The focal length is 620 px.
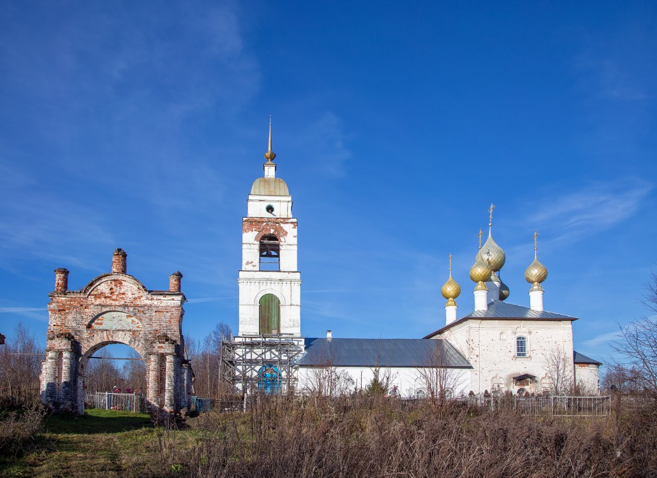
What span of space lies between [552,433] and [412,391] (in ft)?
64.0

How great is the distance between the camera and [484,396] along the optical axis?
2455 cm

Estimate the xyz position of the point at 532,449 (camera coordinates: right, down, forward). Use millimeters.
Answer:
(3010, 3104, 9164)

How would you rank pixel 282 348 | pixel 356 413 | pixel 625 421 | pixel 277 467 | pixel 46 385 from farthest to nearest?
pixel 282 348, pixel 46 385, pixel 625 421, pixel 356 413, pixel 277 467

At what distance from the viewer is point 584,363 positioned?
32688mm

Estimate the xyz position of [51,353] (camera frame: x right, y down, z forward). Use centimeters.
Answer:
(-706, 292, 1585)

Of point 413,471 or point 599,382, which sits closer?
point 413,471

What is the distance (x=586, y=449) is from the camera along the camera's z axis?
990 cm

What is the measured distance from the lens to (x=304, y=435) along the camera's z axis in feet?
23.5

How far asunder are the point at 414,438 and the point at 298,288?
73.2ft

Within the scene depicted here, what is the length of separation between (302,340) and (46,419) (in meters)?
17.5

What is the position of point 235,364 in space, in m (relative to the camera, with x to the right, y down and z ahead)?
(-4.36, 5.91, 29.22)

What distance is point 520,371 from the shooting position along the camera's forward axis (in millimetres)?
30547

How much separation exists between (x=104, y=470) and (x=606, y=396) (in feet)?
54.7

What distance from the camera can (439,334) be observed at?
34.9 metres

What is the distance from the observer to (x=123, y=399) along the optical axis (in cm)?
2639

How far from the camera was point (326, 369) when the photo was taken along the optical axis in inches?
476

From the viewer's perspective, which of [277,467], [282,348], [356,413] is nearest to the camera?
[277,467]

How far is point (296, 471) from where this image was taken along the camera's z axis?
6484 mm

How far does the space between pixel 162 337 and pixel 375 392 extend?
676cm

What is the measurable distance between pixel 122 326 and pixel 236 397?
717 cm

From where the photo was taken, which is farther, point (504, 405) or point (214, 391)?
point (214, 391)

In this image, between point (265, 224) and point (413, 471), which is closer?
point (413, 471)
